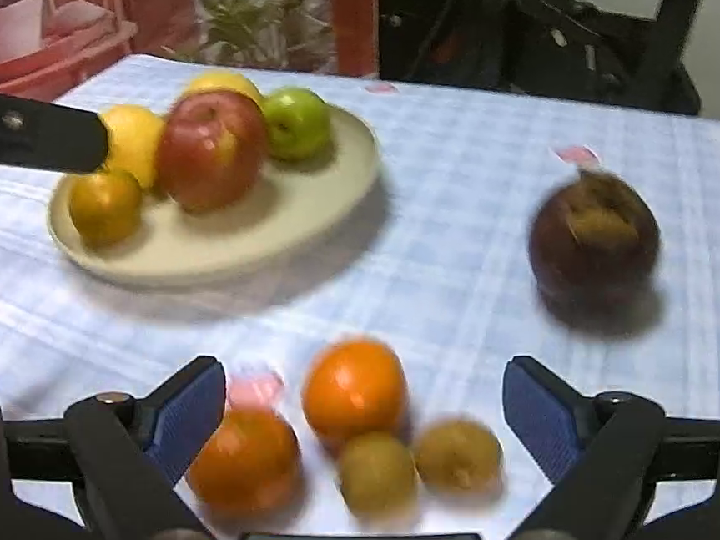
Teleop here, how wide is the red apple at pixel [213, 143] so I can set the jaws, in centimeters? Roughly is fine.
6 cm

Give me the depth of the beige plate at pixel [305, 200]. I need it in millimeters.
347 mm

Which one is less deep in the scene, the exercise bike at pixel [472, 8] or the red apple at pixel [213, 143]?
the red apple

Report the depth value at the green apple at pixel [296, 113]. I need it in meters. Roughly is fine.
0.36 m

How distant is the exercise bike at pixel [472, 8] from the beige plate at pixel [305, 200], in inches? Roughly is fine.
36 in

